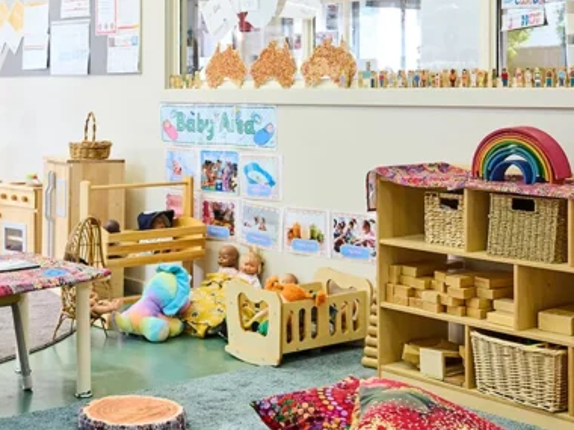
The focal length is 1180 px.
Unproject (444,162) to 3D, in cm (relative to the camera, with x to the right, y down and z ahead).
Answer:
(72, -24, 569)

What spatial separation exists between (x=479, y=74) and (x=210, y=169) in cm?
195

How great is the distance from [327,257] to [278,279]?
283 mm

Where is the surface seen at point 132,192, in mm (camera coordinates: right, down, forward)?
(-963, -144, 7373)

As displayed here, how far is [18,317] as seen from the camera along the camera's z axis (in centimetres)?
501

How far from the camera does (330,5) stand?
632 centimetres

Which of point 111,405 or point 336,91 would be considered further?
point 336,91

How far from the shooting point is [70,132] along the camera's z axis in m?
7.96

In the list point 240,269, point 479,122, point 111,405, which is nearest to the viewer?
point 111,405

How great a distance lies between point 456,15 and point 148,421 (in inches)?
98.2

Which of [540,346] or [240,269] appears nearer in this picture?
[540,346]

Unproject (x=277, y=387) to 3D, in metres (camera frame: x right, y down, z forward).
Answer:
(-0.04, 0.76, 5.26)

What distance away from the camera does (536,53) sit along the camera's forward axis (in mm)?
5361

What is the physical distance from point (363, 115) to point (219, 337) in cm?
138

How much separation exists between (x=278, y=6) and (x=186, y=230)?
4.41 feet

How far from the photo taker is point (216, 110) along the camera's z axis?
6.89m

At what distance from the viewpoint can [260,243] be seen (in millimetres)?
6728

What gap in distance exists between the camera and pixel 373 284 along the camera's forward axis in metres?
6.09

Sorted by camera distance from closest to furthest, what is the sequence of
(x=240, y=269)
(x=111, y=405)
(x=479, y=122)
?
(x=111, y=405) < (x=479, y=122) < (x=240, y=269)

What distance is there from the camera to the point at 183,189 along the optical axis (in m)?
7.05

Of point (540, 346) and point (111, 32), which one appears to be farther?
point (111, 32)

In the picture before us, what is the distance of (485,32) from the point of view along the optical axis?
556cm

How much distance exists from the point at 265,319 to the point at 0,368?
4.29ft
